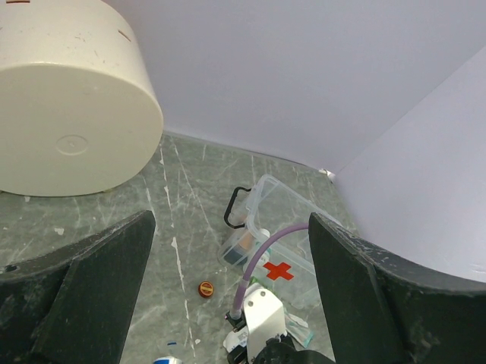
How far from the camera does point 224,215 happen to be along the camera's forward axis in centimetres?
63.3

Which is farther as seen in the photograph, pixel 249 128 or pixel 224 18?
pixel 249 128

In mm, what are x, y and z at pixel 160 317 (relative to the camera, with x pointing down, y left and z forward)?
(196, 120, 430)

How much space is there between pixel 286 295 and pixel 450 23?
711 millimetres

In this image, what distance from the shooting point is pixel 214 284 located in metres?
0.516

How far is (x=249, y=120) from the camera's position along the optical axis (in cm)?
76.6

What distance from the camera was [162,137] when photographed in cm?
68.2

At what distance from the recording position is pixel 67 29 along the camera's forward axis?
32.2cm

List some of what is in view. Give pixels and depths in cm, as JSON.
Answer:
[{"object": "red cap", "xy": [205, 288], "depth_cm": 49.3}]

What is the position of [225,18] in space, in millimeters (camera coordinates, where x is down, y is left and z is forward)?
(-304, 30, 542)

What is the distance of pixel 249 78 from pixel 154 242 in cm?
40.7

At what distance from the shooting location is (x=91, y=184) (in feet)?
1.484

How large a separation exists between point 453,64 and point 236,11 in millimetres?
619

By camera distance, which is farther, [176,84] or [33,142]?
[176,84]

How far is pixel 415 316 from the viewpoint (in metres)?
0.066

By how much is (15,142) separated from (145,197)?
0.783ft

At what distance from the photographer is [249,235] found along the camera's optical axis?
19.32 inches
